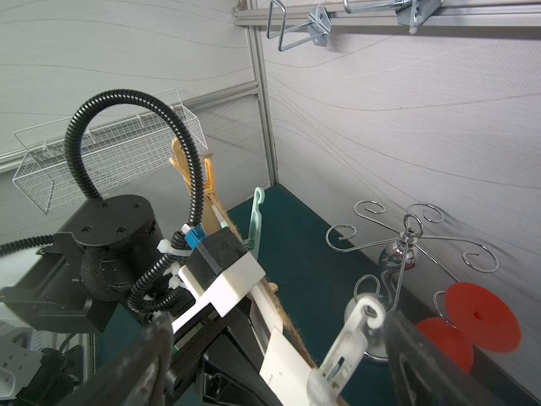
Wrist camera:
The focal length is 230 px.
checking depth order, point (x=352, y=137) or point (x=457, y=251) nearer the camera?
point (x=457, y=251)

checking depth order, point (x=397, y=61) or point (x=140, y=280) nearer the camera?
point (x=140, y=280)

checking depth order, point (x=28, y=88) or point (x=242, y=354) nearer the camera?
point (x=242, y=354)

